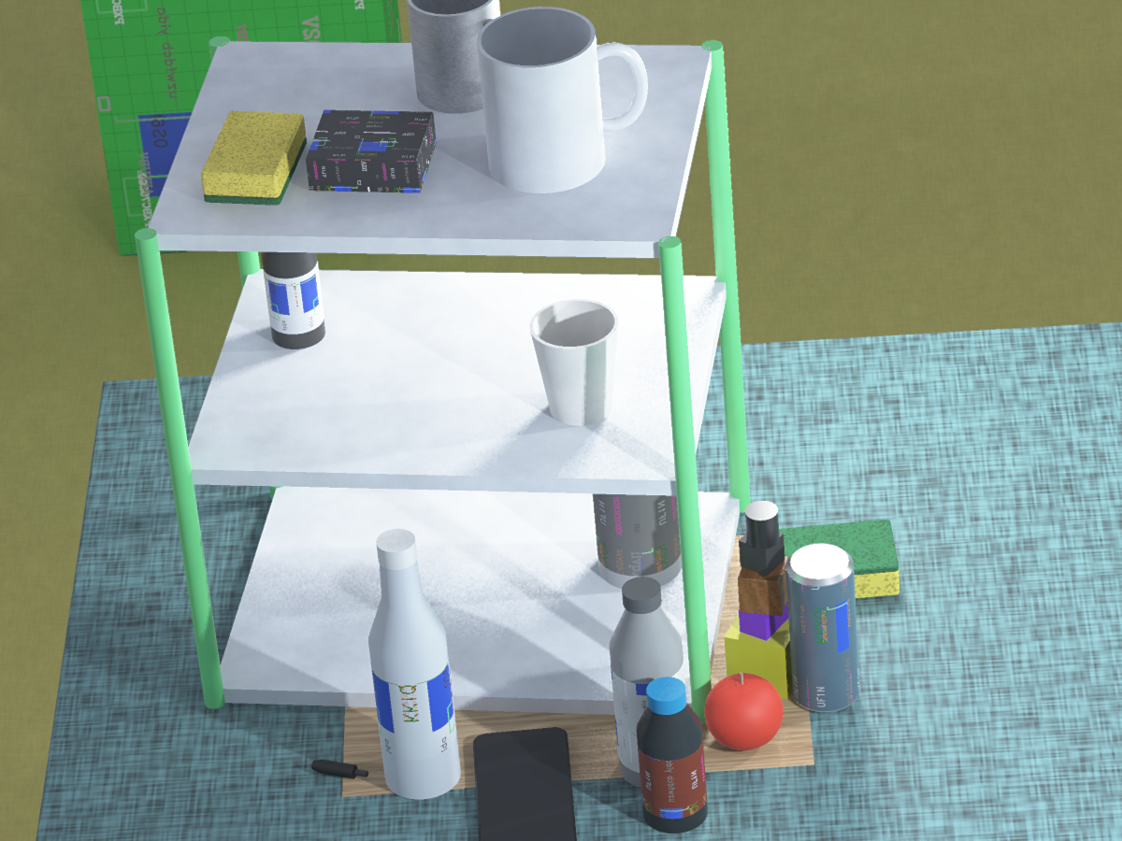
Operator: How far from the camera would you say the sponge at column 253, row 158 is? In meters, please.
Robot: about 3.51 metres
Operator: What depth would a depth sensor at the camera report for the cylinder at column 762, row 524? In meters, please.
Robot: about 3.62 metres
Operator: does the camera sit more than 2 metres from the cup at column 577, row 358
(yes/no)
Robot: yes
Operator: How much distance separates the camera from the bottle at column 294, row 299? In meters, please.
Robot: about 3.71 metres
Operator: which is deeper the spot at pixel column 646, row 722 or the spot at pixel column 736, row 228
Robot: the spot at pixel column 736, row 228
Operator: What is the true 3D distance from the sponge at column 253, row 158 to the cup at column 577, row 358? In meters, please.
Robot: about 0.29 metres
Operator: Distance of the spot at pixel column 579, row 506 from the lens? In meters, please.
Robot: about 3.90 metres
